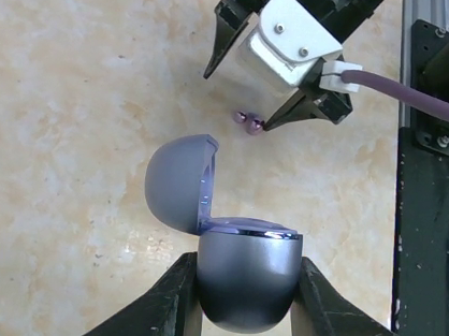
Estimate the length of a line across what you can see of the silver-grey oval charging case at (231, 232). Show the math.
Real size ≈ 5.4 cm
Endpoints: (181, 138), (278, 321)
Apparent size = √((278 − 181)² + (321 − 138)²) = 207 px
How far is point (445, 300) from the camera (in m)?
0.453
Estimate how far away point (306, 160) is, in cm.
46.1
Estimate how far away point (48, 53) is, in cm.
40.7
